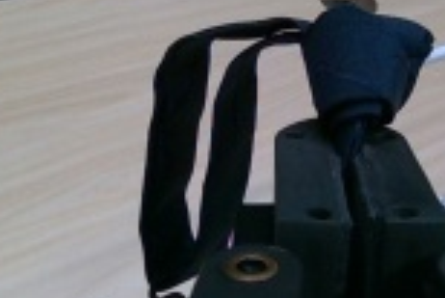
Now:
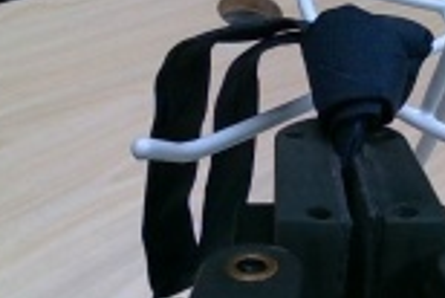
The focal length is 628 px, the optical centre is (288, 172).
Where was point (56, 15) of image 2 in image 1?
out of view
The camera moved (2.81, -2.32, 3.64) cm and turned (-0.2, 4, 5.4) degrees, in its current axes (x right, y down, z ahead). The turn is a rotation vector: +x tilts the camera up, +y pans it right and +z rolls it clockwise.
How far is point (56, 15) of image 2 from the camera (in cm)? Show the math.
Same point in image 1: out of view, so can't triangulate
Depth ≈ 43.1 cm
